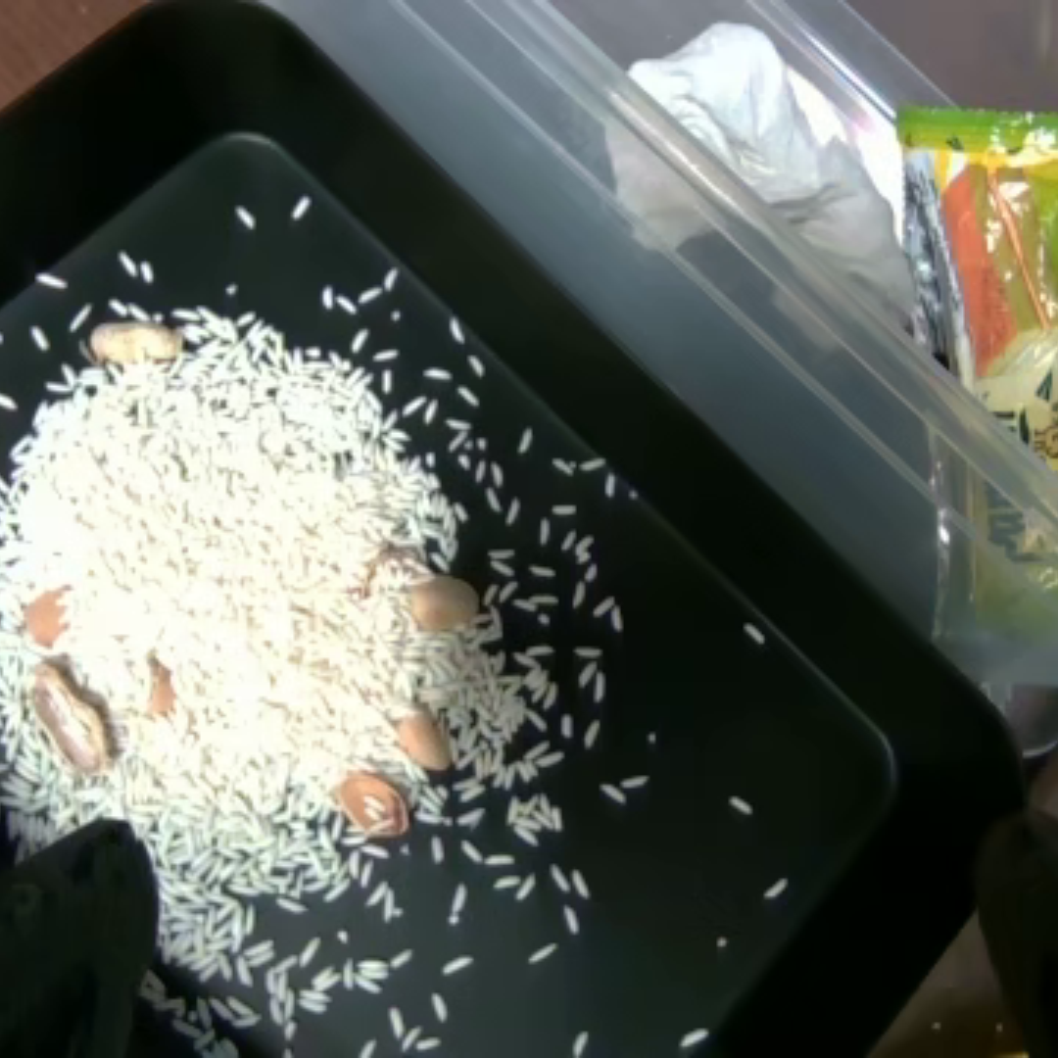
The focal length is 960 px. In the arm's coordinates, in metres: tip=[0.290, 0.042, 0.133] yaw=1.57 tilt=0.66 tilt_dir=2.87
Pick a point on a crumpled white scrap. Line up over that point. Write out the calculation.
Crumpled white scrap: pixel (742, 119)
Where the gripper would land: (439, 771)
Error right in the image ~ 0.066 m
Error up in the image ~ 0.157 m
Image right, in the arm's axes = (cos(yaw), sin(yaw)) = (cos(1.57), sin(1.57)) = (0.001, 1.000)
Image up, in the arm's axes = (-sin(yaw), cos(yaw)) = (-1.000, 0.001)
Move = error right * image right + error up * image up = 0.066 * (0.001, 1.000) + 0.157 * (-1.000, 0.001) = (-0.157, 0.066) m
Goal = tip + move = (0.290, 0.042) + (-0.157, 0.066) = (0.133, 0.108) m
Length of the move = sqrt((-0.157)**2 + 0.066**2) = 0.170 m
Lined up to begin with (within 0.02 m)? 0.170 >= 0.02, so no
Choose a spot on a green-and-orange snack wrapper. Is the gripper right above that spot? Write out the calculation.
Green-and-orange snack wrapper: pixel (1006, 265)
Where the gripper would land: (439, 771)
Error right in the image ~ 0.140 m
Error up in the image ~ 0.129 m
Image right, in the arm's axes = (cos(yaw), sin(yaw)) = (cos(1.57), sin(1.57)) = (0.001, 1.000)
Image up, in the arm's axes = (-sin(yaw), cos(yaw)) = (-1.000, 0.001)
Move = error right * image right + error up * image up = 0.140 * (0.001, 1.000) + 0.129 * (-1.000, 0.001) = (-0.129, 0.140) m
Goal = tip + move = (0.290, 0.042) + (-0.129, 0.140) = (0.161, 0.182) m
Length of the move = sqrt((-0.129)**2 + 0.140**2) = 0.190 m
Lined up (within 0.02 m)? 0.190 >= 0.02, so no
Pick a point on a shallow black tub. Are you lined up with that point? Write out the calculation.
Shallow black tub: pixel (789, 794)
Where the gripper would land: (439, 771)
Error right in the image ~ 0.089 m
Error up in the image ~ -0.006 m
Image right, in the arm's axes = (cos(yaw), sin(yaw)) = (cos(1.57), sin(1.57)) = (0.001, 1.000)
Image up, in the arm's axes = (-sin(yaw), cos(yaw)) = (-1.000, 0.001)
Move = error right * image right + error up * image up = 0.089 * (0.001, 1.000) + (-0.006) * (-1.000, 0.001) = (0.006, 0.089) m
Goal = tip + move = (0.290, 0.042) + (0.006, 0.089) = (0.296, 0.131) m
Length of the move = sqrt(0.006**2 + 0.089**2) = 0.089 m
Lined up (within 0.02 m)? 0.089 >= 0.02, so no
